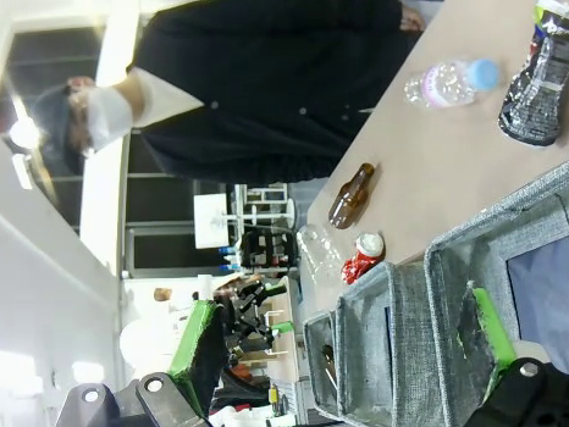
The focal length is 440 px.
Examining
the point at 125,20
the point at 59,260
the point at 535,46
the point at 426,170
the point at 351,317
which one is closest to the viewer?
the point at 535,46

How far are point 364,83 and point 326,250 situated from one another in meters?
0.427

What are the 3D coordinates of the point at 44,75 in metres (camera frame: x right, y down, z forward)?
(-2.692, -1.498, 4.307)

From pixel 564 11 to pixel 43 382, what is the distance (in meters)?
3.582

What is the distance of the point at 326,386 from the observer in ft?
3.404

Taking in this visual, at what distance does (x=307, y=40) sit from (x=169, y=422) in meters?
0.985

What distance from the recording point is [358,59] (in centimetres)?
99.2

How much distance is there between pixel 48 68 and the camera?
14.199ft

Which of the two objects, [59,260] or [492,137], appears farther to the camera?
[59,260]

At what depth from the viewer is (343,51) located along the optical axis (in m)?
0.982

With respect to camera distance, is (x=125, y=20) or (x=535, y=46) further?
(x=125, y=20)

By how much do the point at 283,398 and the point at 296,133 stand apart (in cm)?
200.3

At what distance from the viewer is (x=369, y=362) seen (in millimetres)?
745

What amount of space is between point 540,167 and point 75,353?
4.156 m

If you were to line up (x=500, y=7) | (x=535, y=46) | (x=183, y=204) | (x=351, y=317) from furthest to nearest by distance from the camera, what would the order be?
(x=183, y=204) > (x=351, y=317) > (x=500, y=7) > (x=535, y=46)

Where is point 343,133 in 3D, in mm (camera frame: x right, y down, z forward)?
(143, -195, 1070)

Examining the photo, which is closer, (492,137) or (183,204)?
(492,137)

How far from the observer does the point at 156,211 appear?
5.606 meters

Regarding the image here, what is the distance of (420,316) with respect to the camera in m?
0.497

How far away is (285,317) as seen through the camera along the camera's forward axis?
2.552 m

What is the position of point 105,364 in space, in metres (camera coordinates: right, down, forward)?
(-1.971, 1.632, 4.425)

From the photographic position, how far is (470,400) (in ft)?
1.345

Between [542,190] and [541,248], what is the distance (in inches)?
4.45
